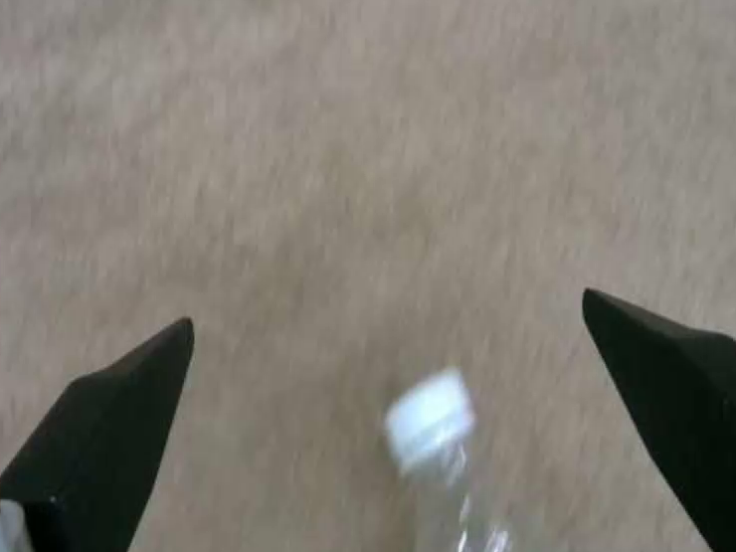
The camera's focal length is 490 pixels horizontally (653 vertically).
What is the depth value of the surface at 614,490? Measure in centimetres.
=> 21.5 cm
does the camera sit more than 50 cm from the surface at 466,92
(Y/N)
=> N
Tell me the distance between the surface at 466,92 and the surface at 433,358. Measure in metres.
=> 0.116 m
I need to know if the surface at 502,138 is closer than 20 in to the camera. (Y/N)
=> Y
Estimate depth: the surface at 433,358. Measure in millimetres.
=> 218 mm
